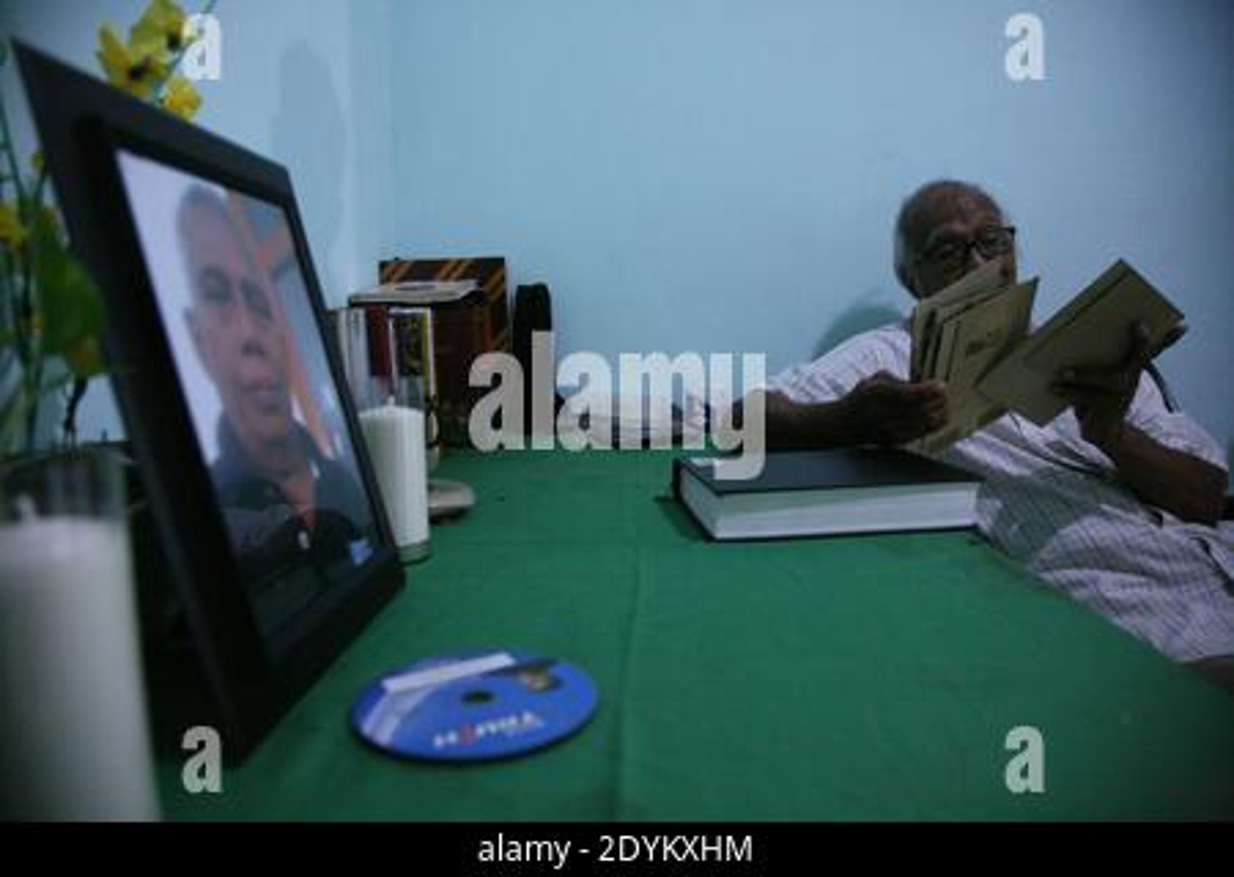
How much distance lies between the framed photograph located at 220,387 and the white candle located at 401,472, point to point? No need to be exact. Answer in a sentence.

They're about 209 mm apart.

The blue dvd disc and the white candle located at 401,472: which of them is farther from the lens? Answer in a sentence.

The white candle is more distant.

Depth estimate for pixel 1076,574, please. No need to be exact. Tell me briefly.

Roughly 912 mm from the viewpoint.

